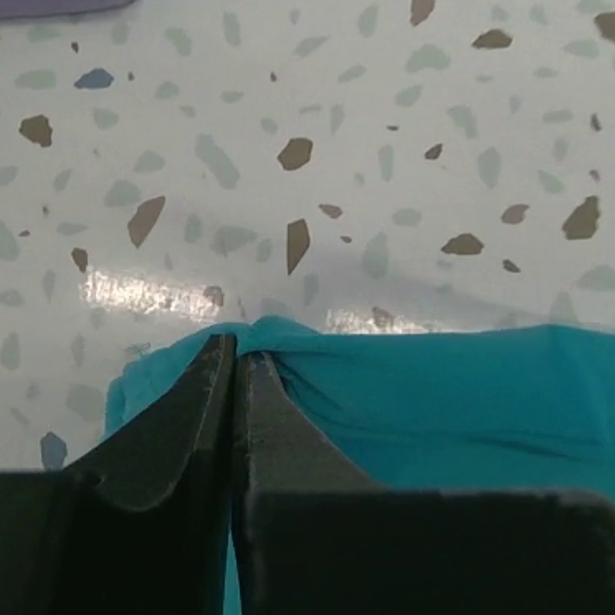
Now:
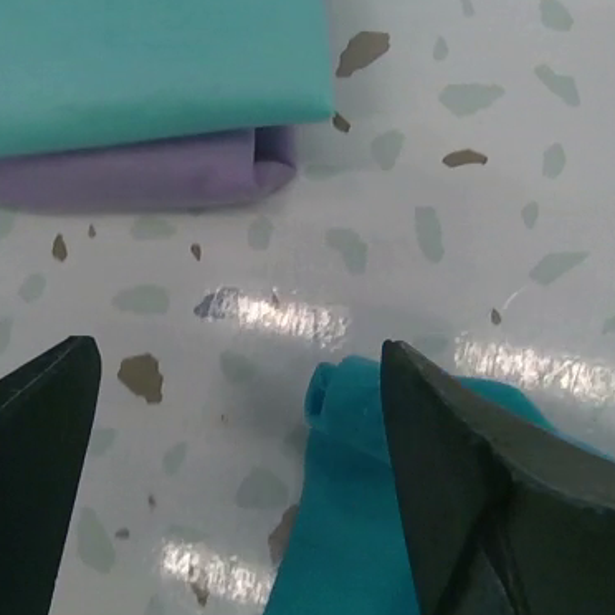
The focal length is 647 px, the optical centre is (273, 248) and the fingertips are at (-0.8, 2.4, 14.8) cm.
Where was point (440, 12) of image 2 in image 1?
out of view
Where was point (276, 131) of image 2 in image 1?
out of view
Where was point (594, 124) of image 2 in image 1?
out of view
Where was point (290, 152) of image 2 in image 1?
out of view
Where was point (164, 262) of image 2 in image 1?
[52, 54]
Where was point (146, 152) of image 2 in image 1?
out of view
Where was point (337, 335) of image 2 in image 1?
[175, 94]
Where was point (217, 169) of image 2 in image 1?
out of view
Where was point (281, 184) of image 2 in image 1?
out of view
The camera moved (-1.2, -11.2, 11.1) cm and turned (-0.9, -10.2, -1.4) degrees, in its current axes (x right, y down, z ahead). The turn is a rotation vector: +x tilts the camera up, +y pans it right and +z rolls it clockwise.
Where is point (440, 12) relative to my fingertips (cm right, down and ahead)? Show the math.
In image 1: out of view, so can't triangulate
Depth by eye ≈ 22.8 cm
Right of the camera = (x − centre x) × depth ÷ focal length = (440 − 273) × 22.8 ÷ 647 = 5.9 cm
Down from the camera = (y − centre y) × depth ÷ focal length = (12 − 248) × 22.8 ÷ 647 = -8.3 cm
Offset = (right, down, depth) − fingertips = (5.9, -8.3, 22.8) − (-0.8, 2.4, 14.8) = (6.7, -10.7, 8.0) cm
Is that point where the fingertips would close? no
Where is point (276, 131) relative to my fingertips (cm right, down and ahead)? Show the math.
In image 1: out of view, so can't triangulate
Depth by eye ≈ 22.0 cm
Right of the camera = (x − centre x) × depth ÷ focal length = (276 − 273) × 22.0 ÷ 647 = 0.1 cm
Down from the camera = (y − centre y) × depth ÷ focal length = (131 − 248) × 22.0 ÷ 647 = -4.0 cm
Offset = (right, down, depth) − fingertips = (0.1, -4.0, 22.0) − (-0.8, 2.4, 14.8) = (0.9, -6.4, 7.2) cm
Is that point where the fingertips would close? no
